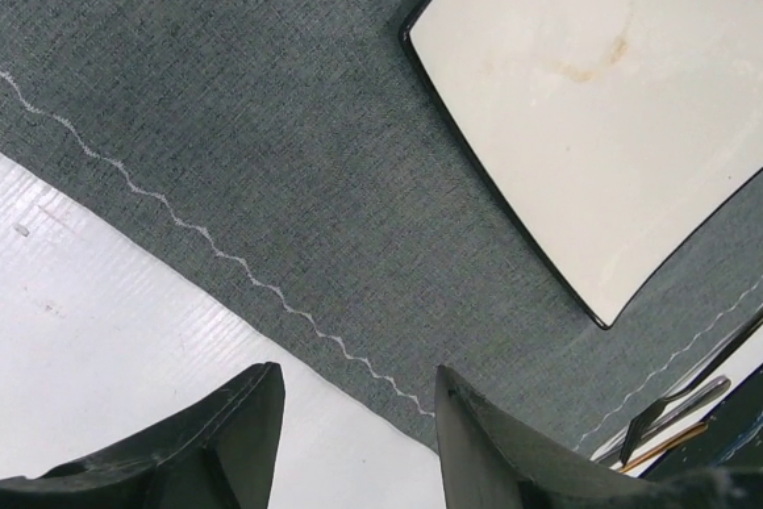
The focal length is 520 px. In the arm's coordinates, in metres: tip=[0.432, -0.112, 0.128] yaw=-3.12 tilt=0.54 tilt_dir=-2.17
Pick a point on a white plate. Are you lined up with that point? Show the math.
White plate: pixel (617, 115)
Spot straight below the gripper: (288, 250)
Error right in the picture: about 0.175 m
Error up in the picture: about 0.058 m
Picture right, in the arm's axes = (cos(yaw), sin(yaw)) = (cos(-3.12), sin(-3.12)) = (-1.000, -0.022)
Picture up, in the arm's axes = (-sin(yaw), cos(yaw)) = (0.022, -1.000)
Move = error right * picture right + error up * picture up = 0.175 * (-1.000, -0.022) + 0.058 * (0.022, -1.000) = (-0.174, -0.062) m
Target = tip + move = (0.432, -0.112) + (-0.174, -0.062) = (0.258, -0.174) m
Length of the move = sqrt((-0.174)^2 + (-0.062)^2) = 0.185 m
Lined up (within 0.02 m)? 0.185 >= 0.02, so no
